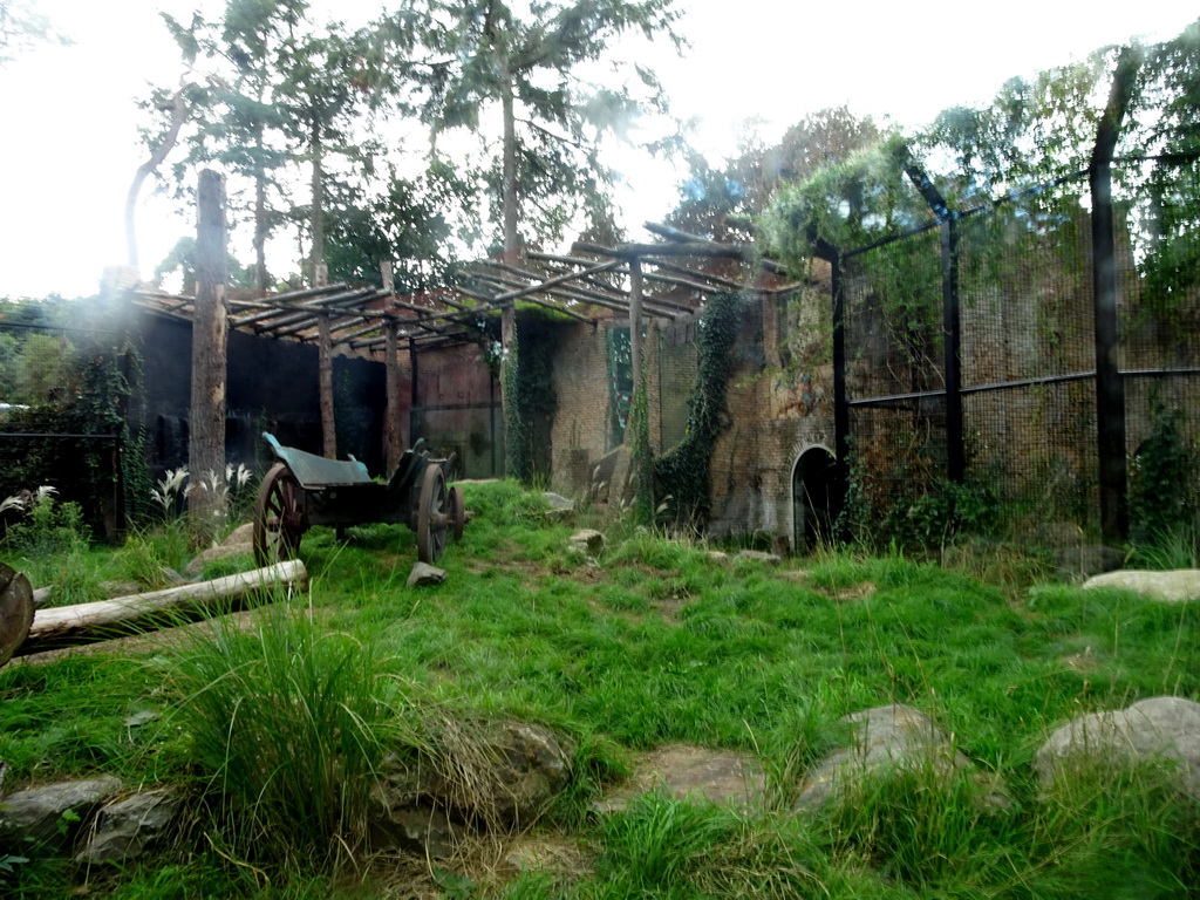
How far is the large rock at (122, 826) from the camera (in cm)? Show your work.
Edges: (76, 856), (172, 818)
Actual size ≈ 30.7 cm
Size in the image = √((172 - 76)² + (856 - 818)²) = 103 px
Focal length ≈ 770 px
Distance = focal length · actual size / size in the image = 770 · 30.7 / 103 = 229.5 cm
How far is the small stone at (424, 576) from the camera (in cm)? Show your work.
Edges: (407, 578), (447, 574)
Actual size ≈ 29.4 cm
Size in the image = √((447 - 407)² + (578 - 574)²) = 40 px
Distance = focal length · actual size / size in the image = 770 · 29.4 / 40 = 566.0 cm
